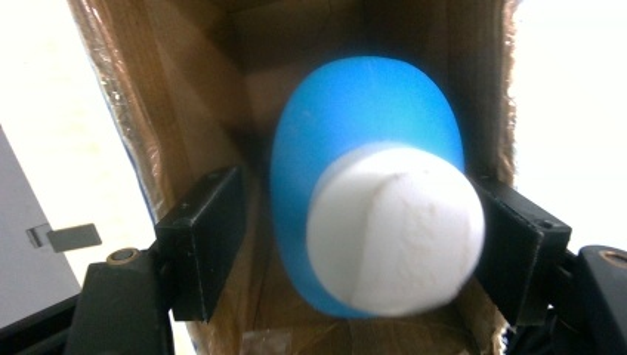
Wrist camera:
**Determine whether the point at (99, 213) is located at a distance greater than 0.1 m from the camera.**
Yes

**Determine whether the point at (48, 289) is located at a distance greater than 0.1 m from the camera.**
Yes

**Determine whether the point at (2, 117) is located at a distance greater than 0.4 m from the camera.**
No

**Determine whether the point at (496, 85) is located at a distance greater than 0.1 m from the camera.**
No

